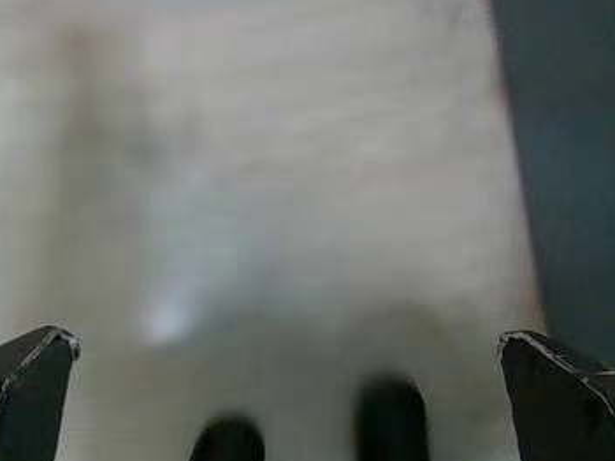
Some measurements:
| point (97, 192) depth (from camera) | 26 inches |
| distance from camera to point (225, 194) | 27 inches |
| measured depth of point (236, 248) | 27 inches |
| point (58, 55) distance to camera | 27 inches |
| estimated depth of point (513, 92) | 28 inches |
